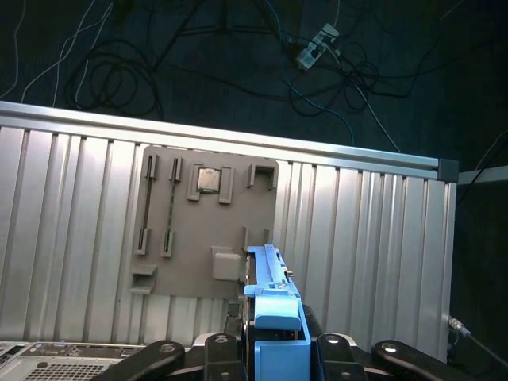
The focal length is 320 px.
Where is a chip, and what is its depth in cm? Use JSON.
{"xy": [209, 180], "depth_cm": 47.1}
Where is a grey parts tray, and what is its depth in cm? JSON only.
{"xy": [210, 230], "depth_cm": 47.4}
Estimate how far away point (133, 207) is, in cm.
47.2
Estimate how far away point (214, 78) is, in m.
1.328
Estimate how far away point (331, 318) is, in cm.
49.8
